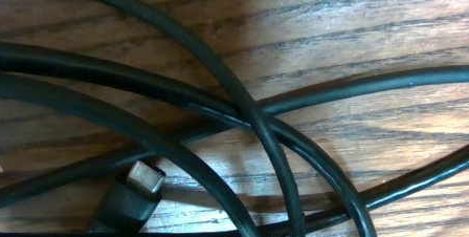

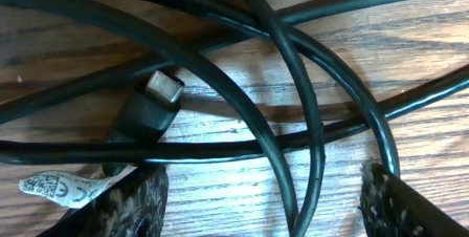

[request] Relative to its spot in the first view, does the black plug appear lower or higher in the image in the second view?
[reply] higher
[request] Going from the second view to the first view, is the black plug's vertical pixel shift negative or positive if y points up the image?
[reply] negative
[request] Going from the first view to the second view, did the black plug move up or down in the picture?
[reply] up
